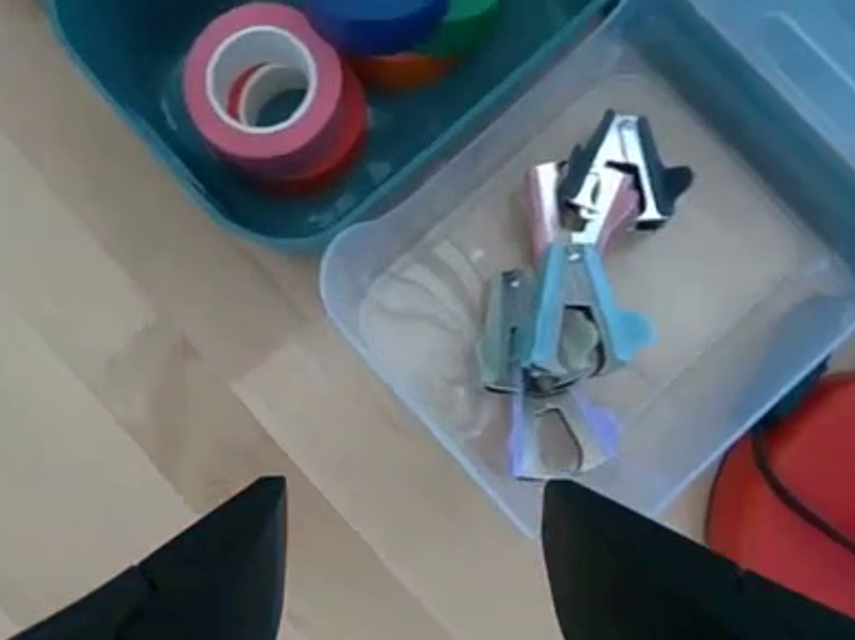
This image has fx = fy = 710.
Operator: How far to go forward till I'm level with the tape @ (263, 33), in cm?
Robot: 20.7 cm
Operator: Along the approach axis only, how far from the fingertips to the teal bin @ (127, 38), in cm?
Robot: 22.8 cm
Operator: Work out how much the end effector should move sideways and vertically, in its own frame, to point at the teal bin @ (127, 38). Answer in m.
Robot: left 0.105 m; up 0.089 m
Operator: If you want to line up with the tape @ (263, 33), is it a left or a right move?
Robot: left
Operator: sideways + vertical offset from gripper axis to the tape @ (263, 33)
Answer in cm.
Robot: left 4.6 cm; up 8.8 cm
